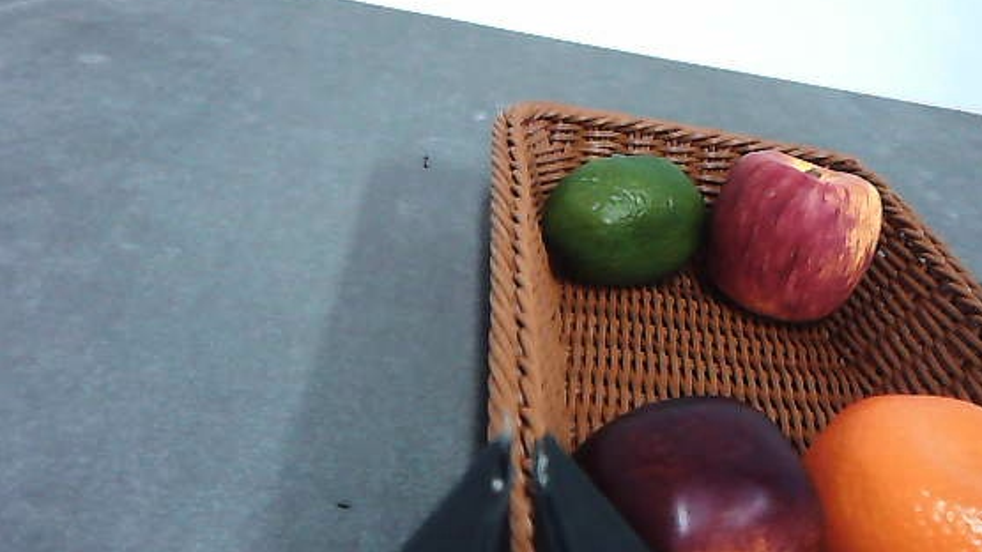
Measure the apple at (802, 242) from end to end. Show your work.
Real size ≈ 6.7 cm
Opposite edges: (713, 216), (869, 262)
Apparent size = √((869 − 713)² + (262 − 216)²) = 163 px
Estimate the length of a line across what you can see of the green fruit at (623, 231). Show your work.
Real size ≈ 5.5 cm
Opposite edges: (623, 156), (623, 283)
Apparent size = 283 − 156 = 127 px
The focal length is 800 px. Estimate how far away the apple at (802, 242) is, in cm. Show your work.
Distance from the camera = focal length × real size ÷ apparent size = 800 × 6.7 ÷ 163 = 32.9 cm
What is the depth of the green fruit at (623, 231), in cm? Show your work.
Distance from the camera = focal length × real size ÷ apparent size = 800 × 5.5 ÷ 127 = 34.6 cm
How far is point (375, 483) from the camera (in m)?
0.264
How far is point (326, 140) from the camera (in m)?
0.466
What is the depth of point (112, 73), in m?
0.487
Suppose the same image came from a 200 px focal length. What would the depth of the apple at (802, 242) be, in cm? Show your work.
Distance from the camera = focal length × real size ÷ apparent size = 200 × 6.7 ÷ 163 = 8.2 cm
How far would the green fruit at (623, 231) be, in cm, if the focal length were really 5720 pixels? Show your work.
Distance from the camera = focal length × real size ÷ apparent size = 5720 × 5.5 ÷ 127 = 247.7 cm
